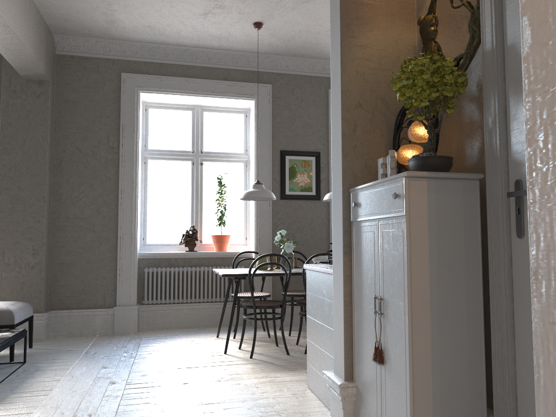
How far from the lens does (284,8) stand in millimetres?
4728

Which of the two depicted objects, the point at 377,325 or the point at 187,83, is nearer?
the point at 377,325

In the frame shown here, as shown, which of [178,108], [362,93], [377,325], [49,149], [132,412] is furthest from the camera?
[178,108]

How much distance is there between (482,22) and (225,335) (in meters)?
4.17

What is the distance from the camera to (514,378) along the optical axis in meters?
1.88

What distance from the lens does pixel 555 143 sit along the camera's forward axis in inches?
26.1

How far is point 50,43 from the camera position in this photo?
204 inches

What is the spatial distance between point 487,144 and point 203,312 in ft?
14.8

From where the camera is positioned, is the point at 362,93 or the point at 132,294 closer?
the point at 362,93

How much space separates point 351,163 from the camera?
2.58 metres

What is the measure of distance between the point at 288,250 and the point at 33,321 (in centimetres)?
275

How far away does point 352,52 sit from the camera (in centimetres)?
263

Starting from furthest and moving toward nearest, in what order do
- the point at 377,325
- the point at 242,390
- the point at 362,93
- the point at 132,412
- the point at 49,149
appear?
the point at 49,149, the point at 242,390, the point at 132,412, the point at 362,93, the point at 377,325

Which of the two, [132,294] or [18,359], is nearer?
[18,359]

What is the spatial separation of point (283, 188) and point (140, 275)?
1994 millimetres

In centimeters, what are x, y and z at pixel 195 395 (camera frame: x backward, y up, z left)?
(-320, -124, 69)

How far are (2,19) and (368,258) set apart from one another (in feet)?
11.5

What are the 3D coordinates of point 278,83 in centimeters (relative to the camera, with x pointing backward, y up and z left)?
(-604, 157, 25)

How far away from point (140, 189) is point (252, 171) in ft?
4.51

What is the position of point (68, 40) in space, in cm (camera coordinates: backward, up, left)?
(-538, 188, 258)

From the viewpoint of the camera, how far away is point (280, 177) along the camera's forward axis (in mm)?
5949

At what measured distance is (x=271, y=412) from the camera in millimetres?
2862

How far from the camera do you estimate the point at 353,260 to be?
2508 mm
